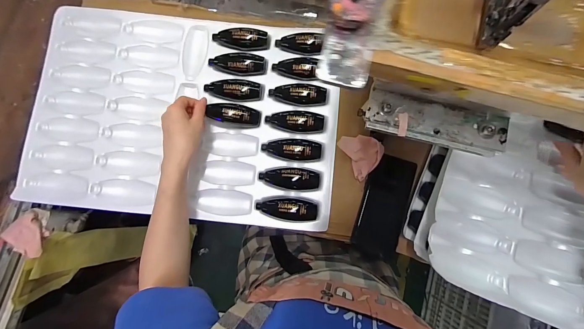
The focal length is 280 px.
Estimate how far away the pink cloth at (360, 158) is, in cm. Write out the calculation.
Edges: (341, 136), (365, 179)
Real size ~ 8.3 cm
Size in pixels = sqrt((365 - 341)**2 + (179 - 136)**2) = 49 px
Distance from the camera = focal length * real size / size in pixels = 280 * 8.3 / 49 = 47.4 cm
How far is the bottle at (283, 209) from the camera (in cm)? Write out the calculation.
Edges: (255, 208), (318, 210)
Real size ~ 10.4 cm
Size in pixels = sqrt((318 - 255)**2 + (210 - 208)**2) = 63 px
Distance from the camera = focal length * real size / size in pixels = 280 * 10.4 / 63 = 46.2 cm
